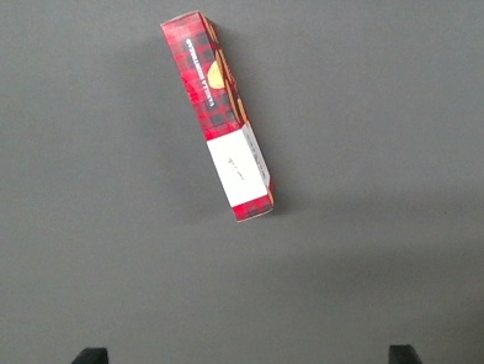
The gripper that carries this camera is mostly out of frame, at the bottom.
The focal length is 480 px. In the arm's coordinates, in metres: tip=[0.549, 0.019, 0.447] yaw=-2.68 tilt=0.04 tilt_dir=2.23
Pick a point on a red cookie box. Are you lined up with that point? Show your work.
Red cookie box: at (218, 115)
Going straight down, the gripper lands at: (264, 172)
Error right in the picture ≈ -0.046 m
Error up in the picture ≈ 0.065 m
Picture right, in the arm's axes = (cos(yaw), sin(yaw)) = (cos(-2.68), sin(-2.68)) = (-0.895, -0.445)
Picture up, in the arm's axes = (-sin(yaw), cos(yaw)) = (0.445, -0.895)
Move = error right × picture right + error up × picture up = -0.046 × (-0.895, -0.445) + 0.065 × (0.445, -0.895) = (0.070, -0.038) m
Goal = tip + move = (0.549, 0.019) + (0.070, -0.038) = (0.619, -0.019) m
Distance to move = √(0.070² + (-0.038)²) = 0.080 m
Lined up (within 0.02 m)? 0.080 ≥ 0.02, so no
